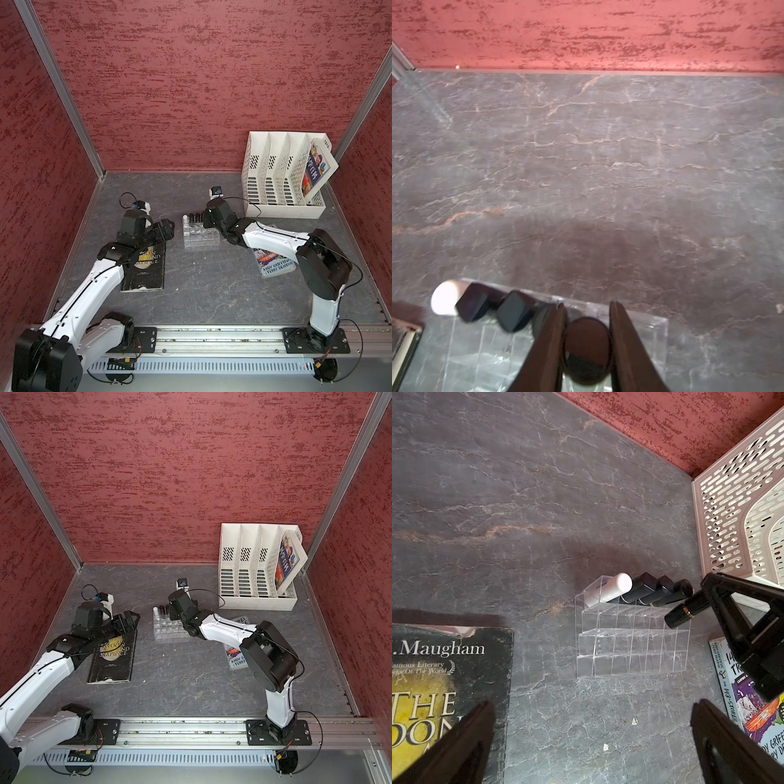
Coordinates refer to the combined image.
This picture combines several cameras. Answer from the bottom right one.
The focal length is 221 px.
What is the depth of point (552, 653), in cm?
25.3
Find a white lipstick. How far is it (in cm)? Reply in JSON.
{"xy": [613, 588], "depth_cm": 21.0}
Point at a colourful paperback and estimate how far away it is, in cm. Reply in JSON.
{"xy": [764, 714], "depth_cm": 36.9}
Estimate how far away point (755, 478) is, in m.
0.38
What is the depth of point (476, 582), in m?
0.23
